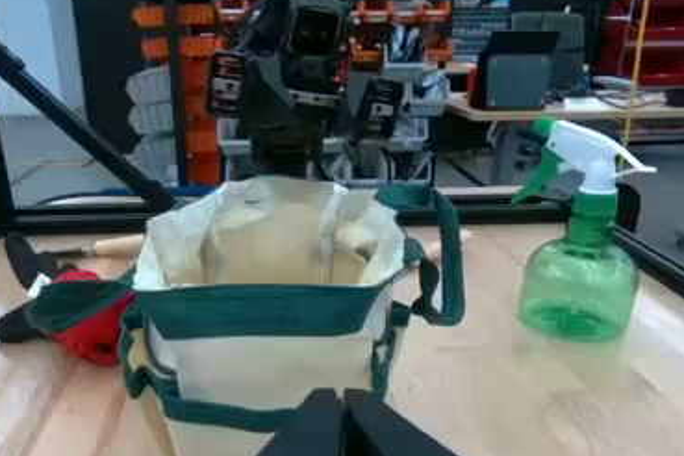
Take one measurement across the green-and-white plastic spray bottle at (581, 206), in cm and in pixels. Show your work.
Physical span: about 16.1 cm
Opposite edges: (561, 337), (593, 132)
Apparent span = sqrt((593 - 561)^2 + (337 - 132)^2) = 207 px
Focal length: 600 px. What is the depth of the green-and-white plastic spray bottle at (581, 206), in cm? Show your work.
Distance = focal length * physical span / apparent span = 600 * 16.1 / 207 = 46.7 cm
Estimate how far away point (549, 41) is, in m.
2.11
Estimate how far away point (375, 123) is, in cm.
56.9
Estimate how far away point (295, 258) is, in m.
0.37
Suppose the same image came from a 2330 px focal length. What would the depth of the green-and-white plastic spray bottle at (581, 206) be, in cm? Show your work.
Distance = focal length * physical span / apparent span = 2330 * 16.1 / 207 = 181.2 cm
